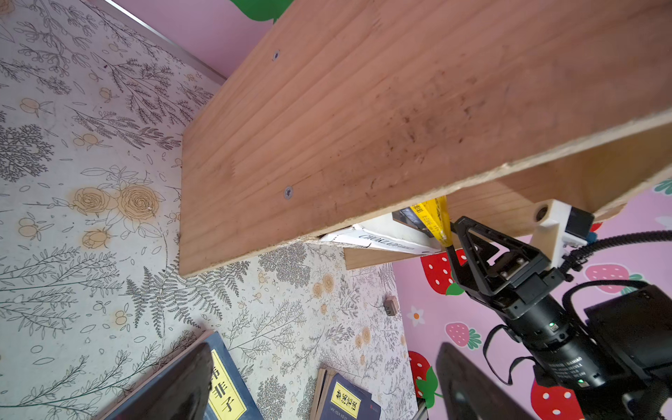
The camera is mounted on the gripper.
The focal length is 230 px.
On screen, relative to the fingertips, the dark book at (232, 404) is lower.
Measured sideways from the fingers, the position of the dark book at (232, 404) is 12 cm to the left.
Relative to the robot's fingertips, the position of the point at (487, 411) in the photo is lower.
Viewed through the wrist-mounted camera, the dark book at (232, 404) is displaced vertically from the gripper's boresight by 24 cm down.
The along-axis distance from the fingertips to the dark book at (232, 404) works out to 11 cm.
